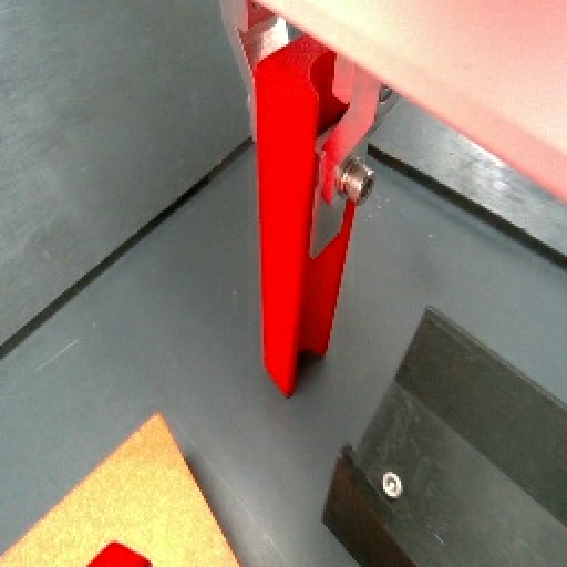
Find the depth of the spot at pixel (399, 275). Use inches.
Around 10.4 inches.
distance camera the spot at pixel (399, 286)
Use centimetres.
Somewhere near 25.8 centimetres.
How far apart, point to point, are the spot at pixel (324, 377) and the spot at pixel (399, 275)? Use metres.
Estimated: 0.089 metres.
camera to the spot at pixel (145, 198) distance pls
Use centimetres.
28.4 centimetres.
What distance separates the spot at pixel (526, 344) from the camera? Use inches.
Depth: 9.2 inches.
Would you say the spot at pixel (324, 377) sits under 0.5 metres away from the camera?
Yes.
